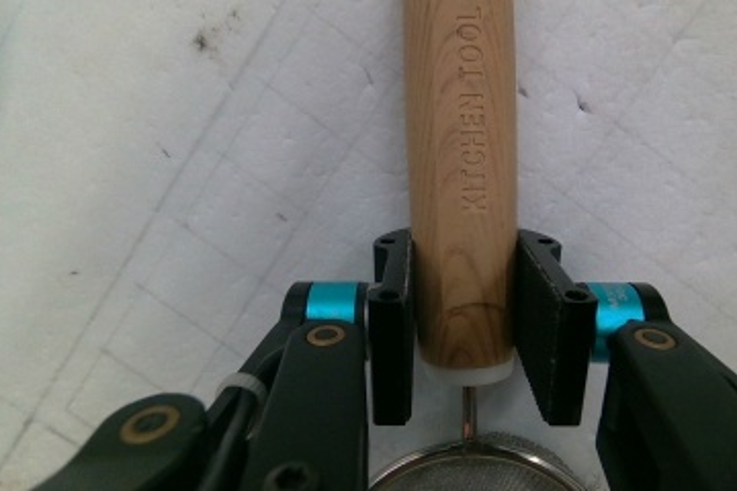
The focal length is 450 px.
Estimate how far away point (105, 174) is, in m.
0.108
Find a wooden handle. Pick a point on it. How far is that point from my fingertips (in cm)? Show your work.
Where the fingertips would meet: at (457, 275), depth: about 11.4 cm
Wooden handle: at (459, 54), depth: about 7.7 cm
Ahead = object depth - fingertip depth = 7.7 - 11.4 = -3.7 cm
Right of the fingertips: about -0.3 cm
Down from the fingertips: about -4.1 cm
Distance = sqrt(ahead^2 + right^2 + down^2) = sqrt((-3.7)^2 + (-0.3)^2 + (-4.1)^2) = 5.5 cm
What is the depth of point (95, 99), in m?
0.105
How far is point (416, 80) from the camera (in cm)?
8.0
